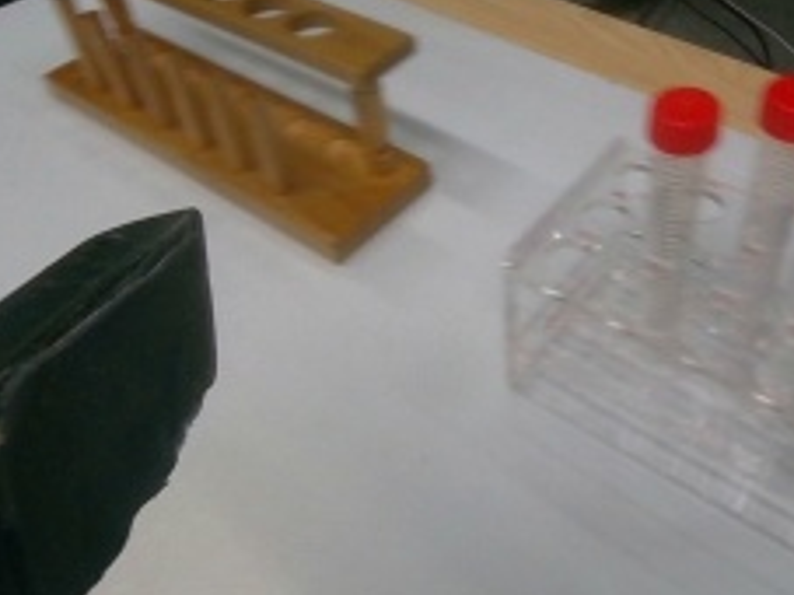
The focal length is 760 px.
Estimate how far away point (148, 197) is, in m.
0.382
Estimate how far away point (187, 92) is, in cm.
36.3
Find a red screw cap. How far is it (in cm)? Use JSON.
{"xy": [687, 106], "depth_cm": 21.3}
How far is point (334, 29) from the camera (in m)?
0.332
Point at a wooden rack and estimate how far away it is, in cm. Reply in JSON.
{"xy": [309, 169], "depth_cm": 37.2}
